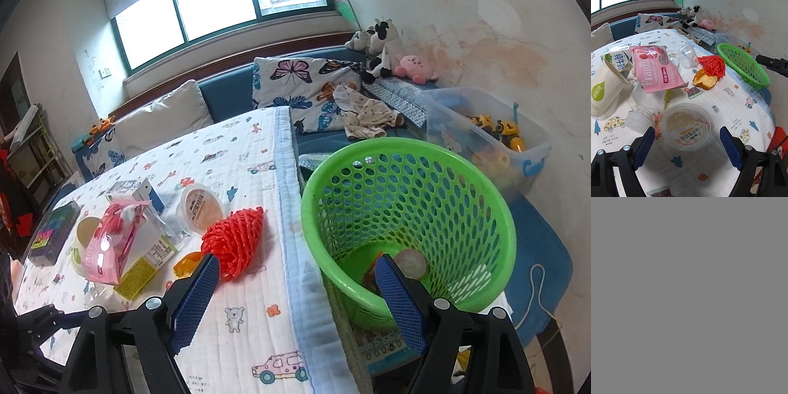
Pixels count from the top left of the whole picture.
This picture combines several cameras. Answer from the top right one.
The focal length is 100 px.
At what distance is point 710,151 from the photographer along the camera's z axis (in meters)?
0.14

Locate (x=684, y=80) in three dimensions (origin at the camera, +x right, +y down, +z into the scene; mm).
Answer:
(-11, -40, 222)

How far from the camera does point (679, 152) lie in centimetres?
13.1

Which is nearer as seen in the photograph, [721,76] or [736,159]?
[736,159]

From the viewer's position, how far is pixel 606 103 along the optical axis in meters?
0.12

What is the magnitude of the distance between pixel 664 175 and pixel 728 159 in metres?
0.10

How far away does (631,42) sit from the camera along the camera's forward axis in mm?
333

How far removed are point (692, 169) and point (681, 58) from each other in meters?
0.27

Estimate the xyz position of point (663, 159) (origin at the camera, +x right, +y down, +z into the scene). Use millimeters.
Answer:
(-37, 88, 121)

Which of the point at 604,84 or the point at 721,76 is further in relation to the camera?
the point at 721,76

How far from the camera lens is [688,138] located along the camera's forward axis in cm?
14.6

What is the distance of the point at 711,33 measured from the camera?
0.91m

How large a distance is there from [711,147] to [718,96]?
10.8 cm

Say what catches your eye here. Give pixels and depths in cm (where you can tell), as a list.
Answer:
- pink wrapper (654, 69): 11.9 cm
- white paper cup (603, 90): 10.4 cm
- orange peel (705, 80): 20.8 cm
- clear jar (640, 116)
- red foam net (713, 66)
- milk carton (619, 59): 18.4 cm

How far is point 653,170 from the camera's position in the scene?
10.8 centimetres

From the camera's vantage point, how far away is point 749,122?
0.601 feet

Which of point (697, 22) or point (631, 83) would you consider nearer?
point (631, 83)

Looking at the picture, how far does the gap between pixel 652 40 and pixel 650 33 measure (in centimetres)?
11.6
